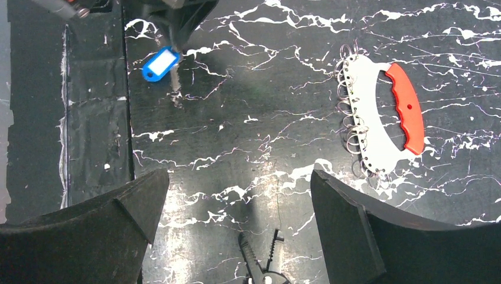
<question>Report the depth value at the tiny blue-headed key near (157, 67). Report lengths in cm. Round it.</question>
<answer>~28 centimeters</answer>
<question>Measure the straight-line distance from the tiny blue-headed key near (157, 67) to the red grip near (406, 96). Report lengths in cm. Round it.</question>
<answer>~30 centimeters</answer>
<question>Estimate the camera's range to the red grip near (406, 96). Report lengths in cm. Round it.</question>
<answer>~32 centimeters</answer>
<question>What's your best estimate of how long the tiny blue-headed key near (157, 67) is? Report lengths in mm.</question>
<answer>~45 millimeters</answer>
